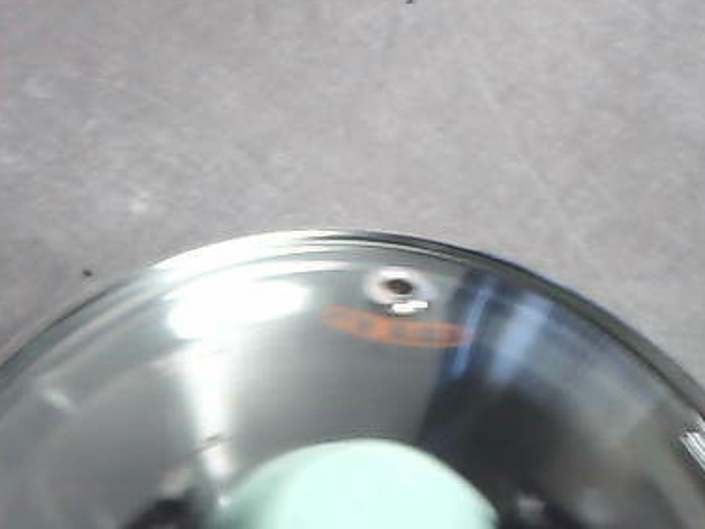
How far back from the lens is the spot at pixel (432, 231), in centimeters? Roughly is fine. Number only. 36
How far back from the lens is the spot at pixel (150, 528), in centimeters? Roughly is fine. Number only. 10
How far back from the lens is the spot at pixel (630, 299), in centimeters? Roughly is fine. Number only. 35
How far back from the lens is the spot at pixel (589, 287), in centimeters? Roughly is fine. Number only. 35
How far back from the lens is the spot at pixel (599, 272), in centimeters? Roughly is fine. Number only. 36
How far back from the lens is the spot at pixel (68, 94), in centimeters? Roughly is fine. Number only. 39
